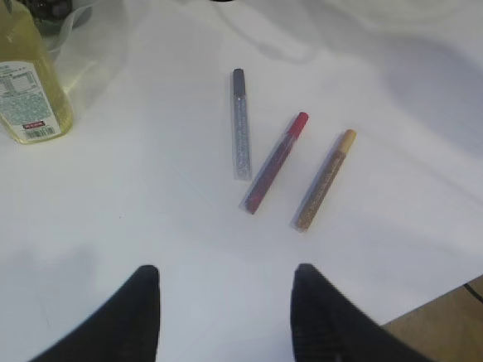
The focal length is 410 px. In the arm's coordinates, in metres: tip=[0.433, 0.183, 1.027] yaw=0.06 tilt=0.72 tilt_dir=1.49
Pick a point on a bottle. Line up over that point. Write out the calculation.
Bottle: pixel (11, 74)
Going straight down, the gripper lands at: (186, 319)
Error right in the picture: about -0.143 m
Error up in the picture: about 0.170 m
Picture right, in the arm's axes = (cos(yaw), sin(yaw)) = (cos(0.06), sin(0.06)) = (0.998, 0.060)
Picture up, in the arm's axes = (-sin(yaw), cos(yaw)) = (-0.060, 0.998)
Move = error right * picture right + error up * picture up = -0.143 * (0.998, 0.060) + 0.170 * (-0.060, 0.998) = (-0.153, 0.161) m
Goal = tip + move = (0.433, 0.183) + (-0.153, 0.161) = (0.280, 0.344) m
Length of the move = sqrt((-0.153)^2 + 0.161^2) = 0.222 m
Lined up already (within 0.02 m)? 0.222 >= 0.02, so no
